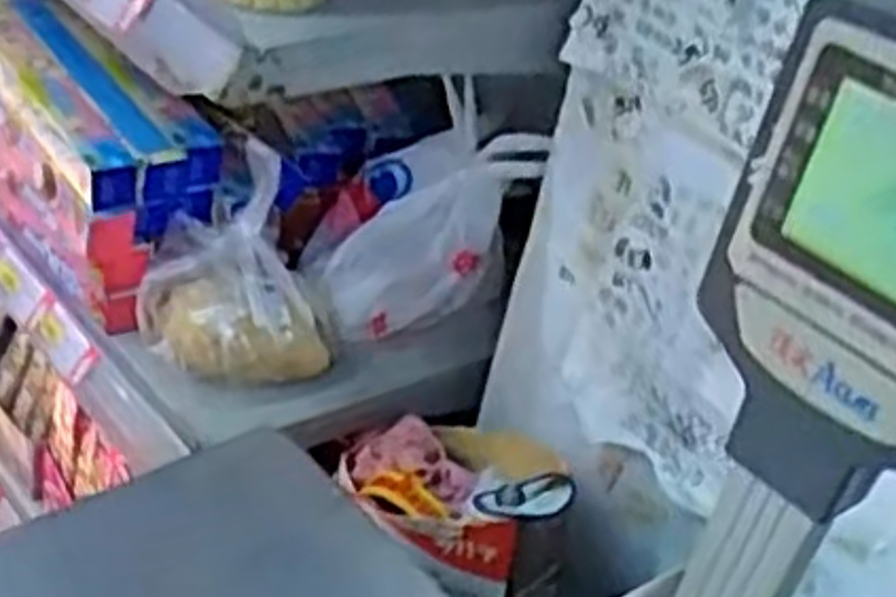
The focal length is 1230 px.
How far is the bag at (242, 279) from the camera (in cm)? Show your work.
Endpoints: (250, 139), (249, 386)
Actual span ≈ 18.3 cm
Span in pixels = √((250 − 249)² + (386 − 139)²) = 247 px
Depth = focal length × actual span ÷ span in pixels = 1230 × 18.3 ÷ 247 = 91.1 cm
